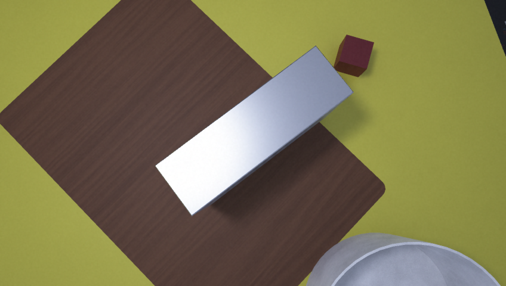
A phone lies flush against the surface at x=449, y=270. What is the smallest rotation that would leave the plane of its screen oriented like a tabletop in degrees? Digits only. 86
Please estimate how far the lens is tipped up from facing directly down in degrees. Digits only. 6
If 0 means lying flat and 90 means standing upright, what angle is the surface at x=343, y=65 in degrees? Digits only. 89
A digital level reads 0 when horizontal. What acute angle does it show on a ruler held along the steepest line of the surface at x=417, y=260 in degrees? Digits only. 0
